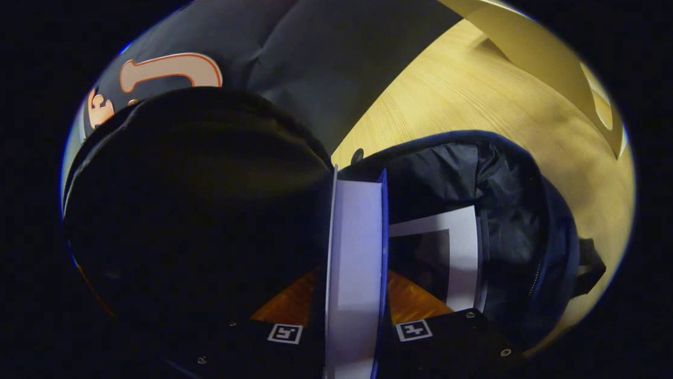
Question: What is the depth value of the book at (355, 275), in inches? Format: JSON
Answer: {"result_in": 4}

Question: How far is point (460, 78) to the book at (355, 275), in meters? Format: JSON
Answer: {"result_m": 0.35}

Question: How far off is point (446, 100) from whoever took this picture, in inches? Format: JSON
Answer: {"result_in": 10}

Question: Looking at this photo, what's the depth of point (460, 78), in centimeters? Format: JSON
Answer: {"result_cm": 22}

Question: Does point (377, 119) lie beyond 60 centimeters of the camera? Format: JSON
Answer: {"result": false}

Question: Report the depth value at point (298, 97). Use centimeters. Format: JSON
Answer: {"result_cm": 41}

